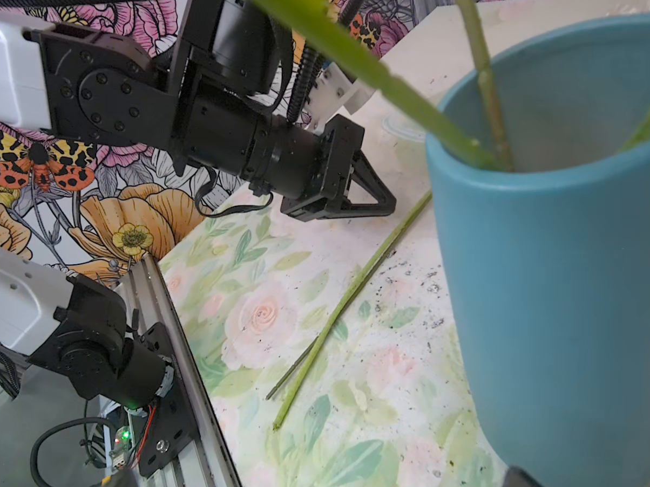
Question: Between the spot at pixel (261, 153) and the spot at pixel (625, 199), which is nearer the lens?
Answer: The spot at pixel (625, 199).

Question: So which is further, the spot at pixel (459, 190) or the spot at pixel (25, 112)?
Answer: The spot at pixel (25, 112).

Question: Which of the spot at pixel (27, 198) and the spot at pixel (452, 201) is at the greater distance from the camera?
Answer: The spot at pixel (27, 198).

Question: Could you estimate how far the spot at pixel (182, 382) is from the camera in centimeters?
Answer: 41 cm.

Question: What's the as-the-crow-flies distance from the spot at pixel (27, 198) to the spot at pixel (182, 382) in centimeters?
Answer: 39 cm.

